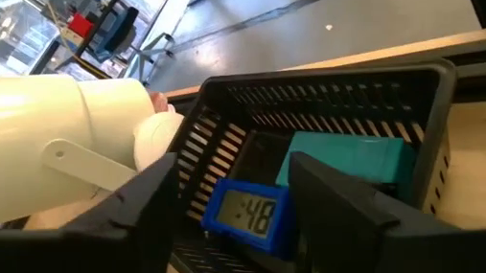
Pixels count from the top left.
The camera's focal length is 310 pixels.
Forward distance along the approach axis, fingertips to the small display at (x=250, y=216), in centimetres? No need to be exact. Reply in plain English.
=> To be level with the small display at (x=250, y=216), the gripper must still advance 4 centimetres.
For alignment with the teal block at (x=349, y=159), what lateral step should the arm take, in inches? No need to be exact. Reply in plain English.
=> Measured left/right from the fingertips, the teal block at (x=349, y=159) sits 2 inches to the right.
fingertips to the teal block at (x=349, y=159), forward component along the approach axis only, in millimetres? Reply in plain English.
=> Along the gripper's pointing direction, the teal block at (x=349, y=159) lies ahead of the fingertips by 34 millimetres.
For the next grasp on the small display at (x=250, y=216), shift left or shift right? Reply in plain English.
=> In the photo, the small display at (x=250, y=216) is found to the right of the gripper.
